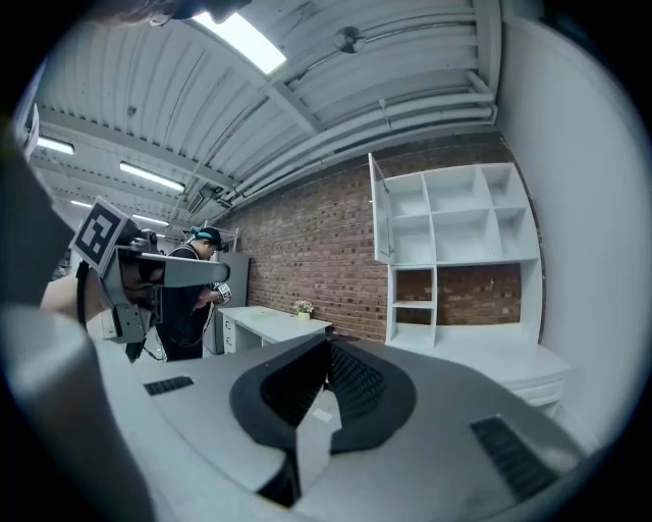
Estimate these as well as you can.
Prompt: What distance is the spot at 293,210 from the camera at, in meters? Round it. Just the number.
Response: 1.9

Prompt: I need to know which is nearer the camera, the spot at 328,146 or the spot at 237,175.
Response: spot at 328,146

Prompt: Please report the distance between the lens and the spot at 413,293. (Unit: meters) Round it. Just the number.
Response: 1.1

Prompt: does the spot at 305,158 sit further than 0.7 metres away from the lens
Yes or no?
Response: yes

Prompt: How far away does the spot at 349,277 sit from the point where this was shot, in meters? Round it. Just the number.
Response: 1.4

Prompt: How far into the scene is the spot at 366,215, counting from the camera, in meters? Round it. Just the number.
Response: 1.4

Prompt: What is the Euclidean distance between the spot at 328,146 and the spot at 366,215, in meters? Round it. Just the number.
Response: 0.8

